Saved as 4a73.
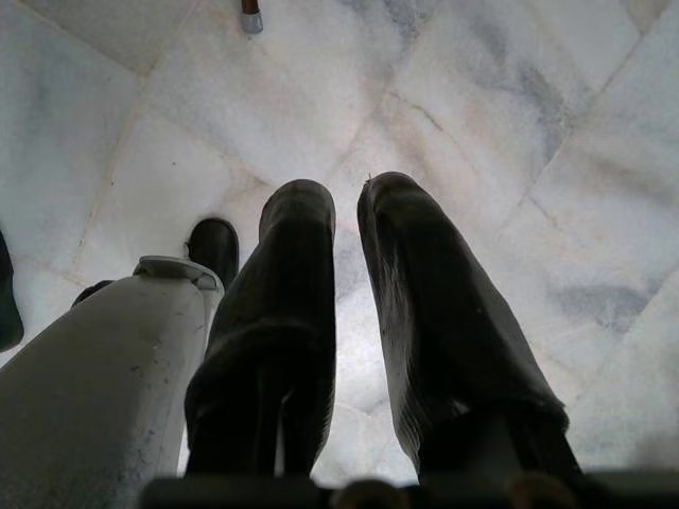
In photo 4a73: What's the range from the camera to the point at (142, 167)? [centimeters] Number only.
60.9
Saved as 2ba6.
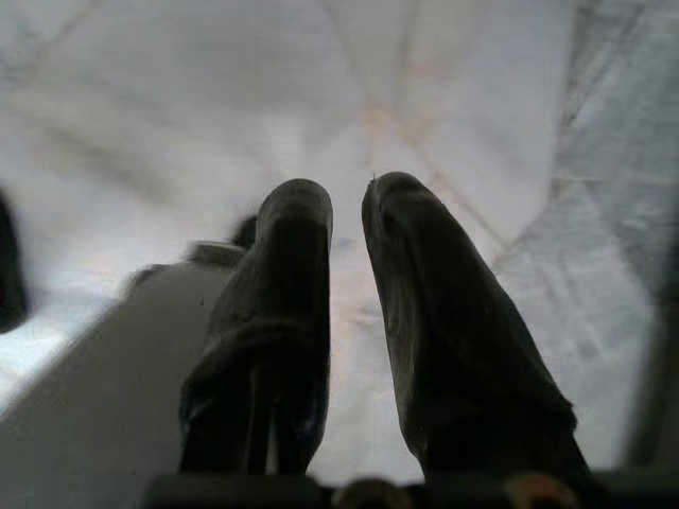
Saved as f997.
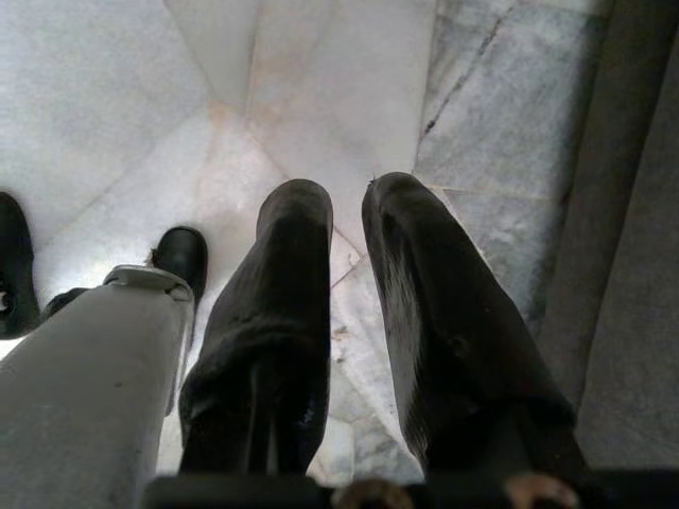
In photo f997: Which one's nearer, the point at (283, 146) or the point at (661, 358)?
point at (661, 358)
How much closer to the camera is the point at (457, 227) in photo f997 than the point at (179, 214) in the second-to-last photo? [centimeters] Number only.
54.1
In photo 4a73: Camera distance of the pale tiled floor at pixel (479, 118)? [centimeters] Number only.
68.3
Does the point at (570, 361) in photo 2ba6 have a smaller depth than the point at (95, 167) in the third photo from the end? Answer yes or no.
no
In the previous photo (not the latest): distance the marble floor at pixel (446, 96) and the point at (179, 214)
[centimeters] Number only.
43.6
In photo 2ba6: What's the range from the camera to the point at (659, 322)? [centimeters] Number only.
82.7
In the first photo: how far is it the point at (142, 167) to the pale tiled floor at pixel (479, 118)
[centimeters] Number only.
51.4
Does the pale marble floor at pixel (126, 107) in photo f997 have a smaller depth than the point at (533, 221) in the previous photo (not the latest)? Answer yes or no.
yes
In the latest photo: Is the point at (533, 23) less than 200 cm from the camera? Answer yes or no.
yes
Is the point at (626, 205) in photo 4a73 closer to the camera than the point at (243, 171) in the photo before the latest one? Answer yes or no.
no
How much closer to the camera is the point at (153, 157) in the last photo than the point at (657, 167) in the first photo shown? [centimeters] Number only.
12.5
